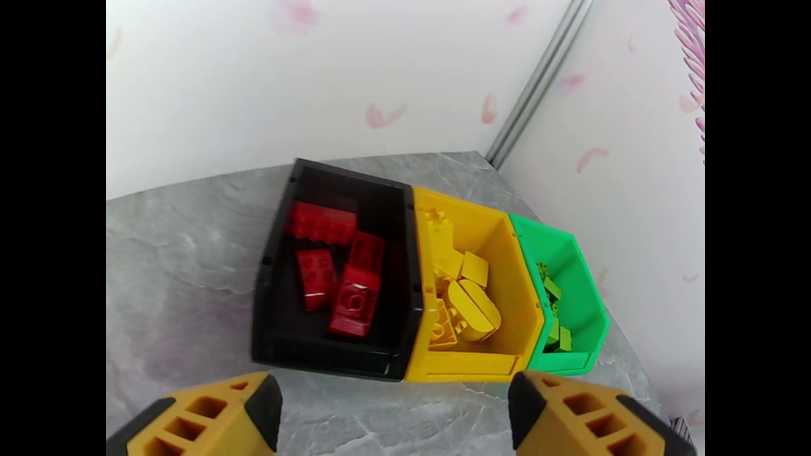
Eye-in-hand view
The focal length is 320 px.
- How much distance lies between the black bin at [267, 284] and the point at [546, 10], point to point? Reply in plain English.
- About 0.576 meters apart.
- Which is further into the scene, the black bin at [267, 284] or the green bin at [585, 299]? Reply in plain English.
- The green bin is further away.
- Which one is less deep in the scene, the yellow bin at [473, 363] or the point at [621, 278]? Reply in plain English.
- The nearer one is the yellow bin at [473, 363].
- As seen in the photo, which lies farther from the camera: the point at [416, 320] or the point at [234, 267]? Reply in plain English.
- The point at [234, 267] is deeper.
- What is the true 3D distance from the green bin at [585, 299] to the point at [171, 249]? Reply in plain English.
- Roughly 0.469 meters.
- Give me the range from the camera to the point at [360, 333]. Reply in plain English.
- Somewhere near 0.250 meters.
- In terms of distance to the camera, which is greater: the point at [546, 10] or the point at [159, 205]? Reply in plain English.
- The point at [546, 10] sits farther back.
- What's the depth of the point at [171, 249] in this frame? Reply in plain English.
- About 0.253 meters.
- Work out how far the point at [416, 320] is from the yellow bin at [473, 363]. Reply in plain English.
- About 0.073 meters apart.
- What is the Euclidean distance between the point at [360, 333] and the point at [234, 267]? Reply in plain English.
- Estimated: 0.137 meters.
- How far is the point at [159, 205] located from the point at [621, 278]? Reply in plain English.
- I get 0.730 meters.
